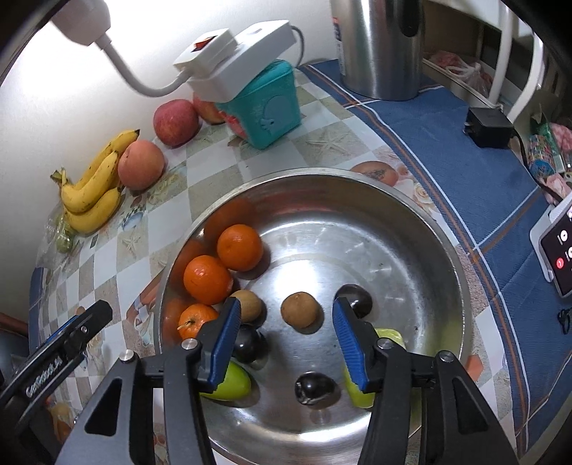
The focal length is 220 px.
Exceeds 6.1 cm in width: the brown fruit? Return a boolean. -> false
Give the 3D distance separating the dark plum at pixel [315, 388] and the teal box at pixel [272, 107]. -> 24.6 cm
